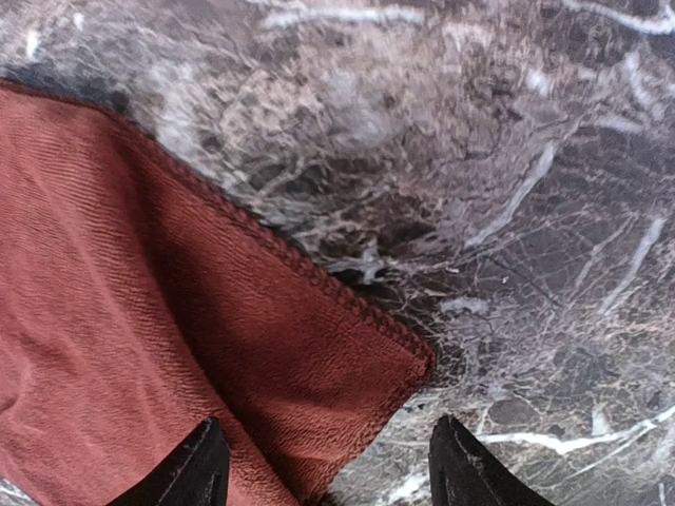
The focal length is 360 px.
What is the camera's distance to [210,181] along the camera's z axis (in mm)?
105

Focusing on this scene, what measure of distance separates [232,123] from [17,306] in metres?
0.135

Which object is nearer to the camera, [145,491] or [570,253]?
[145,491]

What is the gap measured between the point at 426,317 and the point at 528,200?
47 millimetres

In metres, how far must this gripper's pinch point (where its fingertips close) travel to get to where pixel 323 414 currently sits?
0.016

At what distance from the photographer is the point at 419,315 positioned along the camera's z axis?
0.344 ft

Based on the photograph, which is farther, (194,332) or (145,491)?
(194,332)

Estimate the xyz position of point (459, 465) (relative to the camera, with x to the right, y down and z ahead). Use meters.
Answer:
(0.031, 0.051, 0.072)

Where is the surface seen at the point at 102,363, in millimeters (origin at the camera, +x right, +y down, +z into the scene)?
(-90, 44, 122)

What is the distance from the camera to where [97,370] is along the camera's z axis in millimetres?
123

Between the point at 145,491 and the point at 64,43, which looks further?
the point at 64,43

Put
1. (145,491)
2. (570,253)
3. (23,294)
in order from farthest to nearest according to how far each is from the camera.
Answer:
(23,294), (570,253), (145,491)

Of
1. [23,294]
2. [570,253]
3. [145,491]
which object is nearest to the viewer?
[145,491]

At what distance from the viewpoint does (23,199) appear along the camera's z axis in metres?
0.115

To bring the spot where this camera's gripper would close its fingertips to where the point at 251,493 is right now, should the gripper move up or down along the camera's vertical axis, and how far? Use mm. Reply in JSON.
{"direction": "down", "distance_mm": 32}

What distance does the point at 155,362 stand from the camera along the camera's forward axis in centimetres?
10.1

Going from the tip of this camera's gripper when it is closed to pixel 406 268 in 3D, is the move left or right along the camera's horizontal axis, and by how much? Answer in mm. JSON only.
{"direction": "right", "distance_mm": 22}

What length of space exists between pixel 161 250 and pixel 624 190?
15.2 cm

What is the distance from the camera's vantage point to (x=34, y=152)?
9.0 centimetres

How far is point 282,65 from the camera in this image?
9.6cm

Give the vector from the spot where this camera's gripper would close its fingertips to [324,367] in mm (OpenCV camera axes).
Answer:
(-1, -17, 14)

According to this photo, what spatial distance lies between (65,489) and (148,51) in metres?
0.223

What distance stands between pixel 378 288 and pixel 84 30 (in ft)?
0.479

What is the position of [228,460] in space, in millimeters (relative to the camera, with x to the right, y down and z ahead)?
(-31, 64, 97)

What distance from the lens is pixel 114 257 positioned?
94 mm

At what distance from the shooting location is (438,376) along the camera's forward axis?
108 millimetres

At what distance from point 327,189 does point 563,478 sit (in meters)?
0.152
